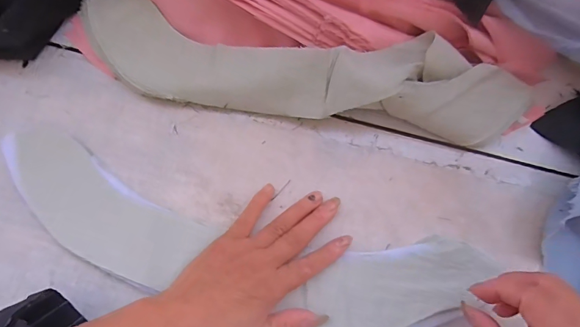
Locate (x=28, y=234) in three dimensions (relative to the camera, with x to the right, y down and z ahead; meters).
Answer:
(-0.227, 0.062, 0.322)

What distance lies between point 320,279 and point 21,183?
274 millimetres

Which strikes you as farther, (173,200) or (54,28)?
(54,28)

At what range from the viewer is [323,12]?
32.6 centimetres

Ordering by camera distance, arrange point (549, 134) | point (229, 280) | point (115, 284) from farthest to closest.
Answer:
point (549, 134)
point (115, 284)
point (229, 280)

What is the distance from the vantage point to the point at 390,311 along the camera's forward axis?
0.960ft

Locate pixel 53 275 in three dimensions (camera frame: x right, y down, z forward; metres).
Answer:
(-0.201, 0.096, 0.314)

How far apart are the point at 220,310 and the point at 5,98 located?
0.937 ft

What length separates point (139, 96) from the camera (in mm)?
352

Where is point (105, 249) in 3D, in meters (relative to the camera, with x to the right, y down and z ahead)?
(-0.158, 0.074, 0.318)

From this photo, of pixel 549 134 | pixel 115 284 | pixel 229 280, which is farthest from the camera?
pixel 549 134

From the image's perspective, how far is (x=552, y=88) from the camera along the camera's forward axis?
0.353m

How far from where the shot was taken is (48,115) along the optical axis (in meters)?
0.349

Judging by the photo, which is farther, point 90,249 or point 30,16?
point 30,16

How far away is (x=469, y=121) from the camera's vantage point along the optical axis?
32.8 cm

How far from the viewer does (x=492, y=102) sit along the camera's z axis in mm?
329

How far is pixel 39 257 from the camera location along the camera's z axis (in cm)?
31.7

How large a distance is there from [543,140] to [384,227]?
0.173 metres

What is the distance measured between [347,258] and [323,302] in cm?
4.1

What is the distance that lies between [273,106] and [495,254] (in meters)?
0.235

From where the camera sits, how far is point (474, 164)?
342mm

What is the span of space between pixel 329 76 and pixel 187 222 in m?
0.176

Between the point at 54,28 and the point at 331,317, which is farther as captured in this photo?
the point at 54,28
